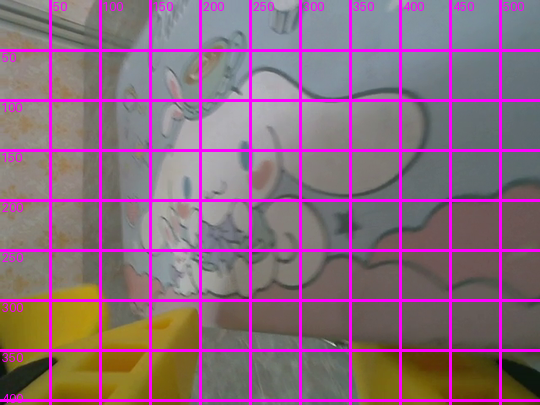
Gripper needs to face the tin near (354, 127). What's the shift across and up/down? 0.015 m right, then 0.058 m up
